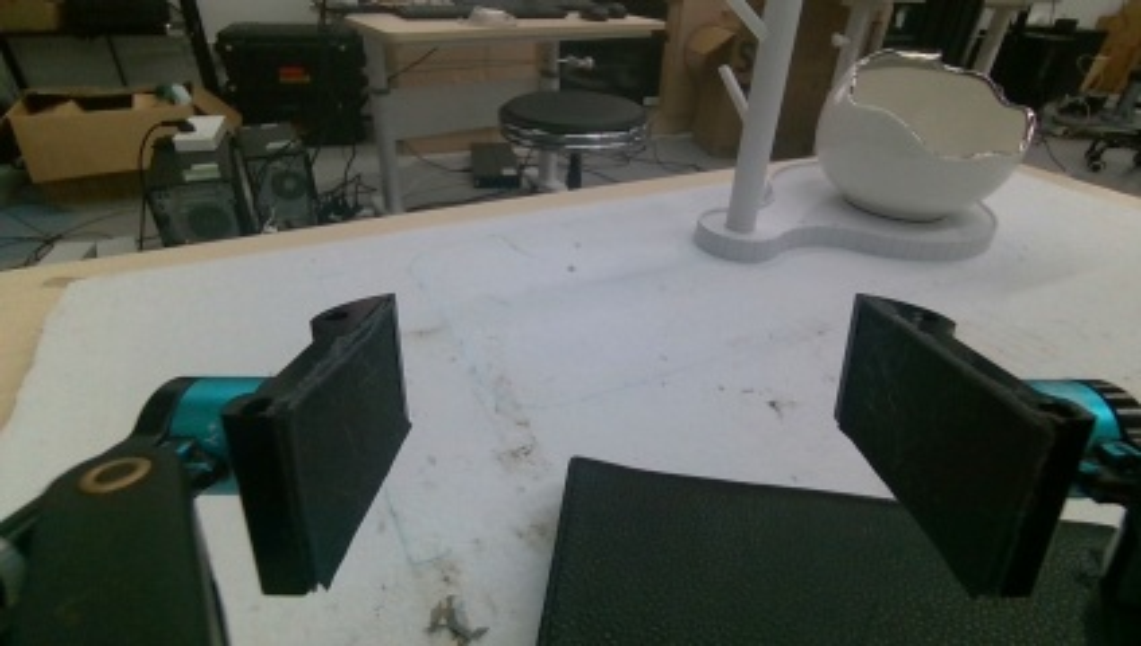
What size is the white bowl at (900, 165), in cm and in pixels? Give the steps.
Physical size ≈ 13.0 cm
Opposite edges: (829, 96), (1003, 182)
Apparent size = √((1003 − 829)² + (182 − 96)²) = 194 px
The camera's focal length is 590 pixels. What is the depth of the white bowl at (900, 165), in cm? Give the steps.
Distance = focal length × physical size / apparent size = 590 × 13.0 / 194 = 39.5 cm
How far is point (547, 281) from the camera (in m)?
0.359
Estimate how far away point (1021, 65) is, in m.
3.002
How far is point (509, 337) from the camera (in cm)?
30.7
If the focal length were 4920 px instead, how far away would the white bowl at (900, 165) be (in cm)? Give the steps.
Distance = focal length × physical size / apparent size = 4920 × 13.0 / 194 = 329.7 cm
